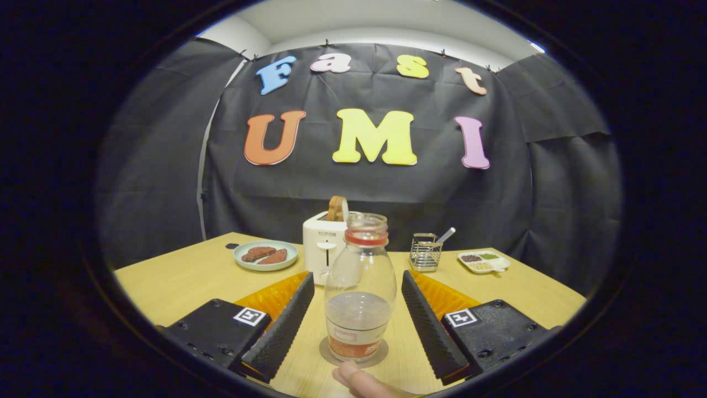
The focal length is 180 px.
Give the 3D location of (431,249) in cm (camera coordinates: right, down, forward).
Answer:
(19.7, 13.4, 44.9)

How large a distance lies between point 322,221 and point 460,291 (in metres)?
0.364

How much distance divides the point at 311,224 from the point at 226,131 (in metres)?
0.922

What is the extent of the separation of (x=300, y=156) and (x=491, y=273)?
2.797 feet

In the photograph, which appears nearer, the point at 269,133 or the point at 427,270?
the point at 427,270

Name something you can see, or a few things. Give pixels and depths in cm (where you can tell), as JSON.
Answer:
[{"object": "bottle", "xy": [360, 293]}, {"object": "utensil handle", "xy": [446, 235], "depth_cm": 42.4}, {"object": "round grey coaster", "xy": [327, 351]}, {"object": "wooden table", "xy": [182, 279]}]

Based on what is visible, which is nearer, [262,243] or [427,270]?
[427,270]

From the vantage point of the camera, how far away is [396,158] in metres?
0.696

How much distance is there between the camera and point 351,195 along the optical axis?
70.6 centimetres

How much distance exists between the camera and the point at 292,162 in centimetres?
72.2

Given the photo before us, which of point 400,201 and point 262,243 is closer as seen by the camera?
point 262,243

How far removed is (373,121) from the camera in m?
0.700

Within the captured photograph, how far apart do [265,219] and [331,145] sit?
47.3cm

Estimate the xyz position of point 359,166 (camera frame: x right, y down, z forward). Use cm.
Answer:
(0.4, -18.1, 70.3)

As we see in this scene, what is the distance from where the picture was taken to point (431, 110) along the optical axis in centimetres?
68.5

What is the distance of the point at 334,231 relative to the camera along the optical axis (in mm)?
349

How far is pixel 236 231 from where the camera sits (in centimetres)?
76.1

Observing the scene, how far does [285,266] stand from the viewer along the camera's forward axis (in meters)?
0.433
